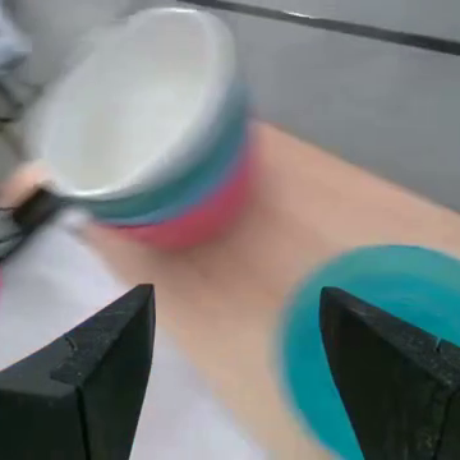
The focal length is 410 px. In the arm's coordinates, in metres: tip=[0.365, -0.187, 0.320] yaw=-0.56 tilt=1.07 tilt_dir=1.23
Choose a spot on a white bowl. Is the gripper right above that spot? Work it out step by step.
White bowl: at (124, 116)
Where the gripper would land: (319, 417)
Gap right in the picture ≈ -0.104 m
Gap up in the picture ≈ 0.217 m
Picture right, in the arm's axes = (cos(yaw), sin(yaw)) = (cos(-0.56), sin(-0.56)) = (0.847, -0.531)
Picture up, in the arm's axes = (-sin(yaw), cos(yaw)) = (0.531, 0.847)
Move = gap right · picture right + gap up · picture up = -0.104 · (0.847, -0.531) + 0.217 · (0.531, 0.847) = (0.027, 0.239) m
Goal = tip + move = (0.365, -0.187) + (0.027, 0.239) = (0.392, 0.052) m
Length of the move = √(0.027² + 0.239²) = 0.241 m
Lined up (within 0.02 m)? 0.241 ≥ 0.02, so no
